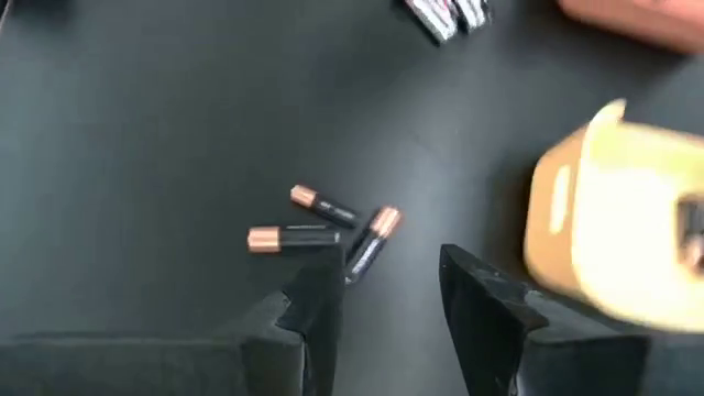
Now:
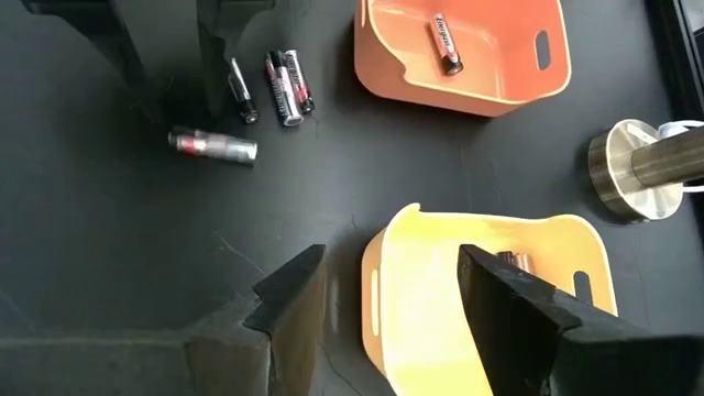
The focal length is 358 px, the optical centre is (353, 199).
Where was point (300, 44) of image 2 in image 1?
out of view
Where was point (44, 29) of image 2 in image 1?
out of view
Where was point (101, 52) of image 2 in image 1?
out of view
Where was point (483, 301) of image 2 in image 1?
on the gripper
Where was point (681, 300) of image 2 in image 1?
out of view
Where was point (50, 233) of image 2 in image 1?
[282, 91]
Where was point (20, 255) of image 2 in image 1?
[260, 105]
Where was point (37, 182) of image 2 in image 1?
[277, 48]
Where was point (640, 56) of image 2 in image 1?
out of view
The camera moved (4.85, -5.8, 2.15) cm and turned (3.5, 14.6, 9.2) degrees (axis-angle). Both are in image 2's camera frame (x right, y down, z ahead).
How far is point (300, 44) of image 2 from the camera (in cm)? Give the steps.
In image 1: out of view, so can't triangulate
Estimated depth ≈ 25.1 cm
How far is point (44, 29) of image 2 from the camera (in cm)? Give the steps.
In image 1: out of view, so can't triangulate
Estimated depth ≈ 20.0 cm
